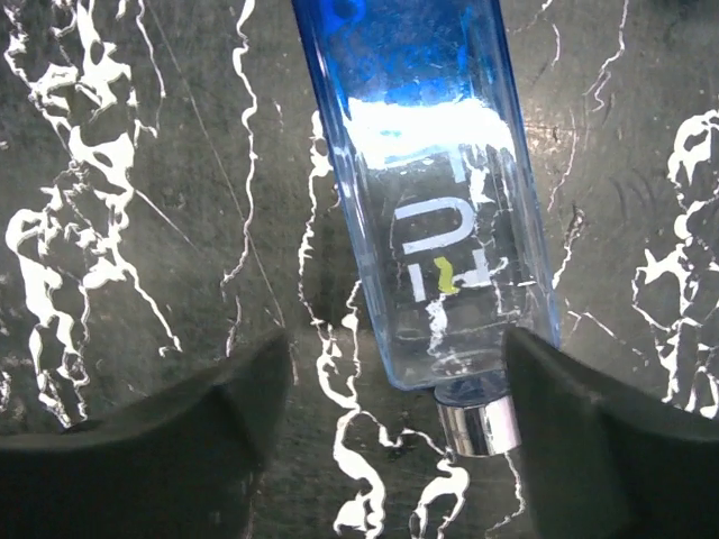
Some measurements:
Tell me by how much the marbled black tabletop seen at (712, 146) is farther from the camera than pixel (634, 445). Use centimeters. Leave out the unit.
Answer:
12.8
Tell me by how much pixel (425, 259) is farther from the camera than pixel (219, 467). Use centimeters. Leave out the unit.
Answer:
11.9
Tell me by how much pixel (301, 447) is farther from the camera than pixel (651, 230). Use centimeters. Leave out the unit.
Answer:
3.4
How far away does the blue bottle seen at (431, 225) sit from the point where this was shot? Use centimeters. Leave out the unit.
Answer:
20.8
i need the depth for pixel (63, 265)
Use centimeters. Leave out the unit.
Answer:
22.8
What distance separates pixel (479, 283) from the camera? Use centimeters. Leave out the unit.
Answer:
21.0
